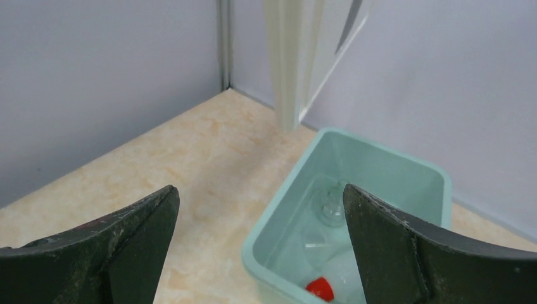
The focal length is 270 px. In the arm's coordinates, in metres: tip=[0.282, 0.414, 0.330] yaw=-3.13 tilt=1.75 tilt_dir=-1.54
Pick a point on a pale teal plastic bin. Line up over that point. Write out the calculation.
Pale teal plastic bin: pixel (409, 182)
Where the gripper would land: below the picture
Offset right in the picture ≈ 0.257 m
Offset up in the picture ≈ 0.215 m
Picture right, in the arm's axes = (cos(yaw), sin(yaw)) = (cos(-3.13), sin(-3.13)) = (-1.000, -0.012)
Picture up, in the arm's axes = (-sin(yaw), cos(yaw)) = (0.012, -1.000)
Move = offset right × picture right + offset up × picture up = 0.257 × (-1.000, -0.012) + 0.215 × (0.012, -1.000) = (-0.254, -0.218) m
Goal = tip + move = (0.282, 0.414) + (-0.254, -0.218) = (0.028, 0.196) m
Length of the move = √((-0.254)² + (-0.218)²) = 0.335 m
Lined up before the move (within 0.02 m)? 0.335 ≥ 0.02, so no
